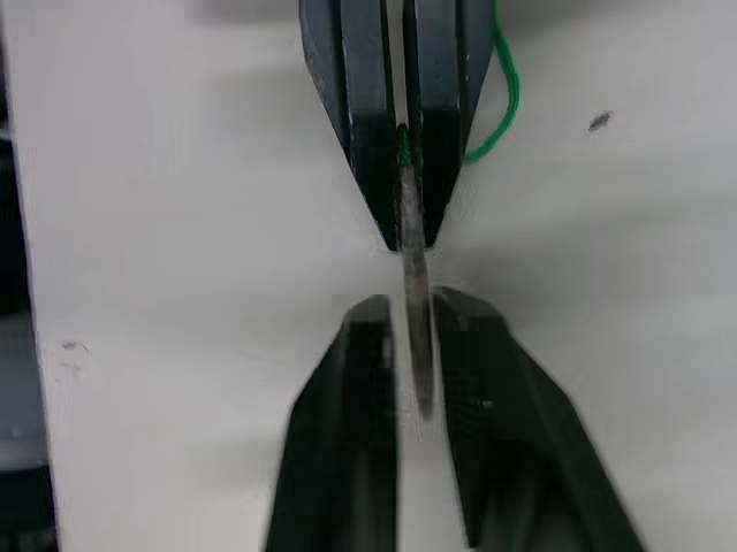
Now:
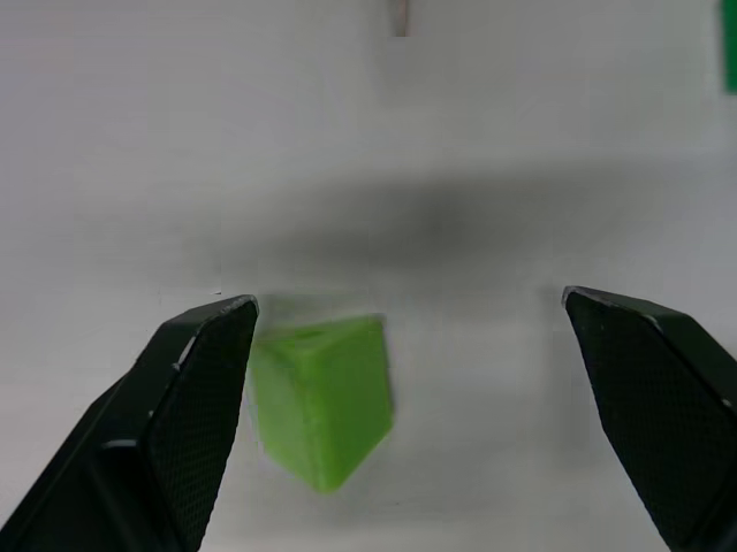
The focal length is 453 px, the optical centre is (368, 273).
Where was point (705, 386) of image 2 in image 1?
on the gripper
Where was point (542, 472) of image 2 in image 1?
out of view
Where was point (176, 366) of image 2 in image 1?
on the gripper
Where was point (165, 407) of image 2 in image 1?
on the gripper
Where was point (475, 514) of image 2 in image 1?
out of view
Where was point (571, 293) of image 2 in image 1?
on the gripper
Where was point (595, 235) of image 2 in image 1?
out of view
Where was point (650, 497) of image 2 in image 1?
on the gripper
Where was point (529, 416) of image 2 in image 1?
out of view
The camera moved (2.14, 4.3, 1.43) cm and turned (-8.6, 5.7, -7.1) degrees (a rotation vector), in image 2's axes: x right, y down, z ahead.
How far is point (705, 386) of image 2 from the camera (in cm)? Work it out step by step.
Match in image 1: it moves with the camera, so can't triangulate
Estimated depth ≈ 6.1 cm
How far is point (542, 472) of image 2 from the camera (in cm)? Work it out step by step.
Match in image 1: out of view, so can't triangulate
Estimated depth ≈ 11.0 cm
